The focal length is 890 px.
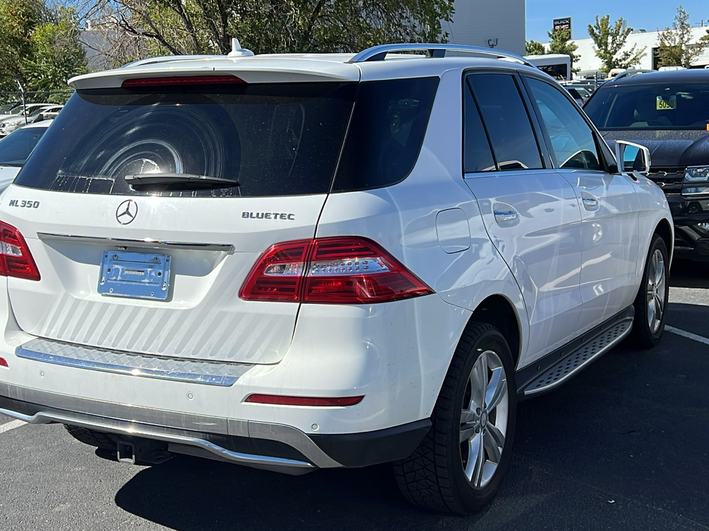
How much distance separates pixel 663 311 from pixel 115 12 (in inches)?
603

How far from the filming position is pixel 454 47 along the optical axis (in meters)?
4.18

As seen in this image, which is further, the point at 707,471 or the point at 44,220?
the point at 707,471

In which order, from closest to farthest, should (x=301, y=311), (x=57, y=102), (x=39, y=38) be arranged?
(x=301, y=311) < (x=57, y=102) < (x=39, y=38)

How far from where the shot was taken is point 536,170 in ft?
14.1

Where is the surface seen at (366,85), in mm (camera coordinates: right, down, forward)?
(42, -662, 3280)

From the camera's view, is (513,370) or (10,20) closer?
(513,370)

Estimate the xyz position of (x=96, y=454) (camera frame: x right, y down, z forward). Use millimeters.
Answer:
(-1261, 921, 4309)

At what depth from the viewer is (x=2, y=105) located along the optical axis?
34.4 meters

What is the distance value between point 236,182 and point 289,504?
4.83 feet

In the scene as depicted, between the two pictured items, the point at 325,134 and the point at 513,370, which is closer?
the point at 325,134

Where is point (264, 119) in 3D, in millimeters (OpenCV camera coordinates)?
(-322, -522, 3179)

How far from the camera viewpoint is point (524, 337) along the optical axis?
3988 mm

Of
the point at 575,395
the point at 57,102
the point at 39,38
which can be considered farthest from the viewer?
the point at 39,38

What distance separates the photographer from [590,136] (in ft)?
17.0

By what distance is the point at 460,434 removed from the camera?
351 centimetres

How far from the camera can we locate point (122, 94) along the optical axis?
3492mm

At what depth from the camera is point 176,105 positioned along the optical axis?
3330 mm

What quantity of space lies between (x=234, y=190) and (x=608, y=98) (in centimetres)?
761

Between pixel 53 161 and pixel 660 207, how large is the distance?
4083 mm

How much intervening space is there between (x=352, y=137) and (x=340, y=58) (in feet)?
2.35

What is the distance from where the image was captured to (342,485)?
13.0 feet

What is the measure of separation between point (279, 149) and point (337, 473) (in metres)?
1.69
